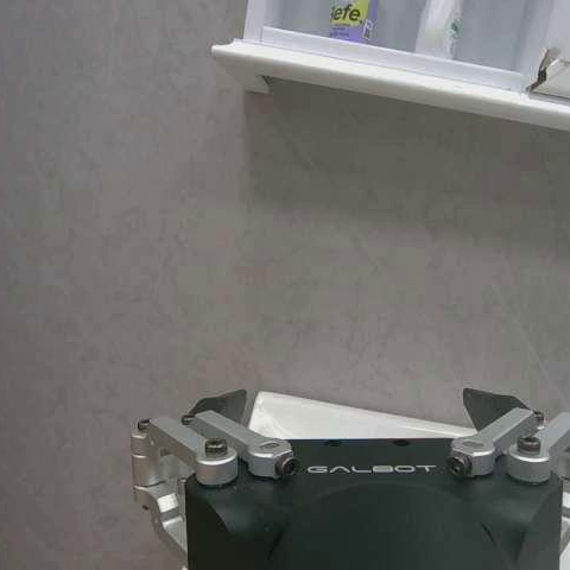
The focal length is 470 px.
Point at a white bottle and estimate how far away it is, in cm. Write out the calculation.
Pixel: (439, 20)
Opposite edges: (421, 23), (459, 30)
Size in pixels = sqrt((459 - 421)^2 + (30 - 23)^2) = 39 px
Physical size ≈ 4.0 cm
Distance = focal length * physical size / size in pixels = 470 * 4.0 / 39 = 48.2 cm
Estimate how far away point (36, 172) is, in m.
0.577
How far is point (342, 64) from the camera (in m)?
0.429
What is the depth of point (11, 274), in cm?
60.4
